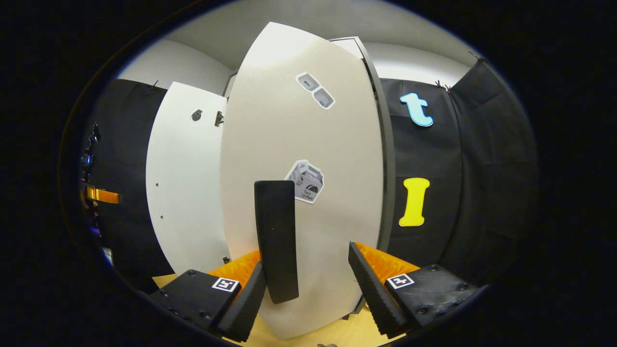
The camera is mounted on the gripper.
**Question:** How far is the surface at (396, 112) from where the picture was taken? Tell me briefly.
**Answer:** 70.1 cm, roughly.

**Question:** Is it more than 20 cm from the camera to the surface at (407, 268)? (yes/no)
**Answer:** No

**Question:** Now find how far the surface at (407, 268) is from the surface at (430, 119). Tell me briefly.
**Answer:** Approximately 96.5 cm.

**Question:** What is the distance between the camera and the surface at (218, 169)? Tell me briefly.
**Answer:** The depth is 46.2 cm.

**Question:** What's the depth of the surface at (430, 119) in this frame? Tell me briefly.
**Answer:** The camera is 63.0 cm from the surface at (430, 119).

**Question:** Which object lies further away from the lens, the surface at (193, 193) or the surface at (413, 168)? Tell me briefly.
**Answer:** I think the surface at (413, 168).

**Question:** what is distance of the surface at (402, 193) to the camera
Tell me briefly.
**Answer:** Looks like 71.4 cm.

